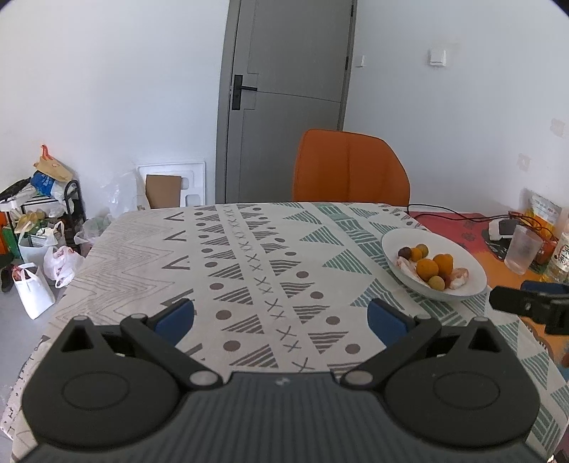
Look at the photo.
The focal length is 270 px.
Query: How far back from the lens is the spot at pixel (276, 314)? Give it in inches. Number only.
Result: 12.2
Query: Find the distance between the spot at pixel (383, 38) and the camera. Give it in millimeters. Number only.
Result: 1172
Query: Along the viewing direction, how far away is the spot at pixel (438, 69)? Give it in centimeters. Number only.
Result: 88.5
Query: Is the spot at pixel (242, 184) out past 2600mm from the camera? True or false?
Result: False
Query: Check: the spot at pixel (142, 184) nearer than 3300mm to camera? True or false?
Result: True
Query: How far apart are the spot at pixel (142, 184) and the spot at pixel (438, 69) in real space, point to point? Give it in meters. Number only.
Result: 1.791
